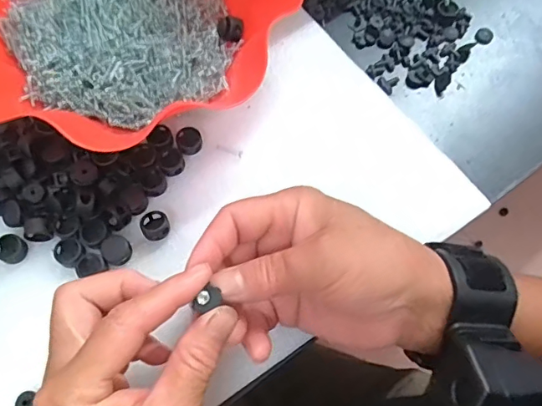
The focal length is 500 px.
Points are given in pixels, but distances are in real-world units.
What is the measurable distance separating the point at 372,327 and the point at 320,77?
0.631 feet

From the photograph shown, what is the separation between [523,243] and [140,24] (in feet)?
3.497

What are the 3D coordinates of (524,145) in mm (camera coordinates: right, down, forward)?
(175, -40, 343)

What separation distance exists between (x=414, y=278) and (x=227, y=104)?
0.459ft

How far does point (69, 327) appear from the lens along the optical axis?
224mm

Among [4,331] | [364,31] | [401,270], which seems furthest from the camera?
[364,31]

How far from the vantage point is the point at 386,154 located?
0.330 m

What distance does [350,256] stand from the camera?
0.227 meters

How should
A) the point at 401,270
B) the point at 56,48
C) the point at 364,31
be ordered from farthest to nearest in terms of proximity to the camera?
the point at 364,31, the point at 56,48, the point at 401,270

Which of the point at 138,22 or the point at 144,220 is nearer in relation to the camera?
the point at 144,220

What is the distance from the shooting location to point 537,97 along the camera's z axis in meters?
0.360

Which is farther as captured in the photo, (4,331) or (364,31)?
(364,31)

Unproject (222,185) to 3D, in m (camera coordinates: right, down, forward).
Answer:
(-0.032, -0.012, 0.326)

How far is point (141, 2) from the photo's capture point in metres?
0.368

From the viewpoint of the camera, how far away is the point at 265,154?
33.2 cm

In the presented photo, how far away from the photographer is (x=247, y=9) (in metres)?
0.352

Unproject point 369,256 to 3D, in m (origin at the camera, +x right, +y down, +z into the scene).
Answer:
(0.045, 0.025, 0.229)

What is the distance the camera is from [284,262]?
0.230 m

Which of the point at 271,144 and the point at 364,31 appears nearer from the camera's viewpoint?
the point at 271,144

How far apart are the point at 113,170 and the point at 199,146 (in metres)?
0.059

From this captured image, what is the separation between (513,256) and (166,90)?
41.41 inches

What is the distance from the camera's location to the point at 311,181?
324mm

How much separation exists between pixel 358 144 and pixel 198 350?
182 millimetres
